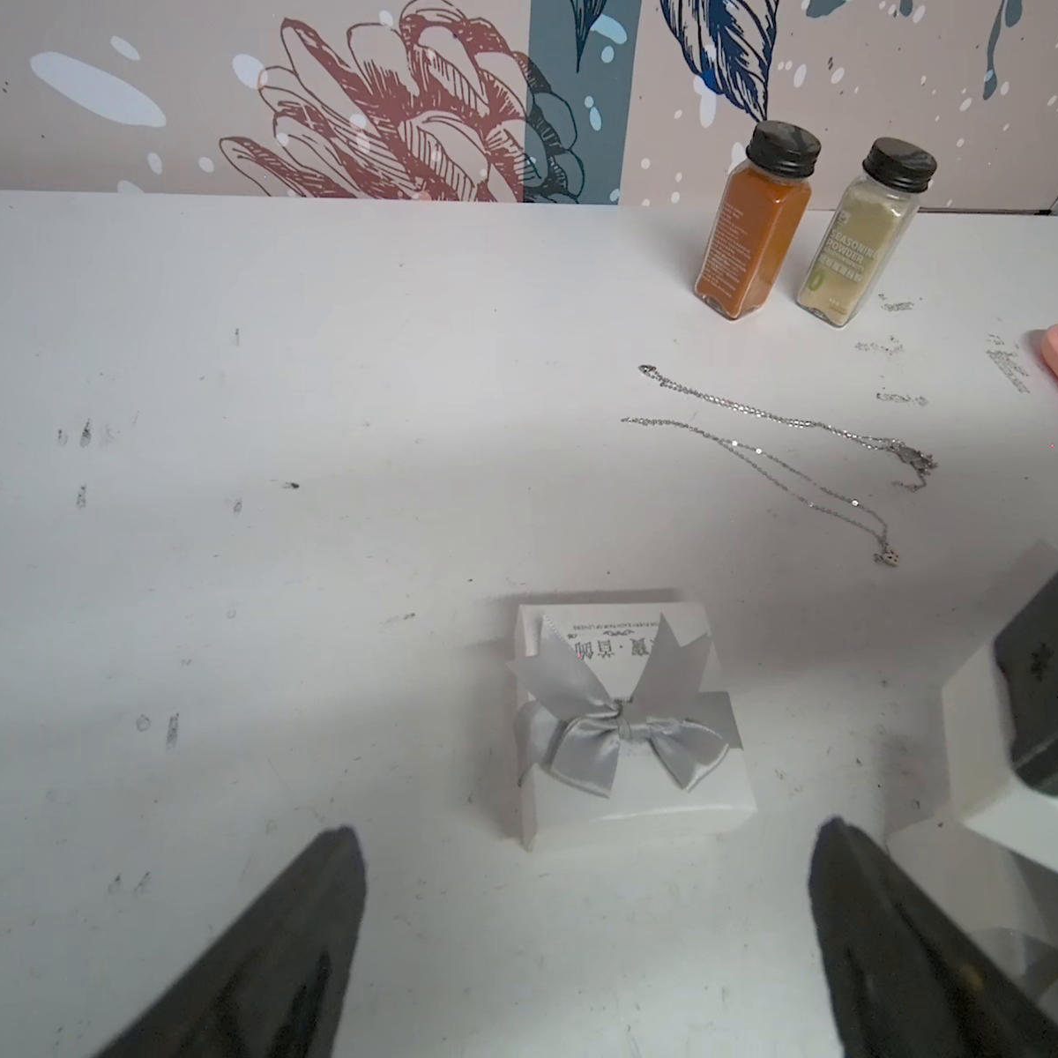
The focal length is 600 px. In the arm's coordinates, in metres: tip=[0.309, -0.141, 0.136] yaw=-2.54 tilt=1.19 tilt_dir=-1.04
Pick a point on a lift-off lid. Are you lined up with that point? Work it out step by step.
Lift-off lid: at (625, 733)
Spot straight below the gripper: (517, 957)
Gap right in the picture ≈ 0.028 m
Gap up in the picture ≈ 0.053 m
Picture right, in the arm's axes = (cos(yaw), sin(yaw)) = (cos(-2.54), sin(-2.54)) = (-0.824, -0.566)
Picture up, in the arm's axes = (-sin(yaw), cos(yaw)) = (0.566, -0.824)
Move = gap right * picture right + gap up * picture up = 0.028 * (-0.824, -0.566) + 0.053 * (0.566, -0.824) = (0.007, -0.060) m
New position = tip + move = (0.309, -0.141) + (0.007, -0.060) = (0.316, -0.201) m
Length of the move = sqrt(0.007^2 + (-0.060)^2) = 0.060 m
Lined up (within 0.02 m)? 0.060 >= 0.02, so no
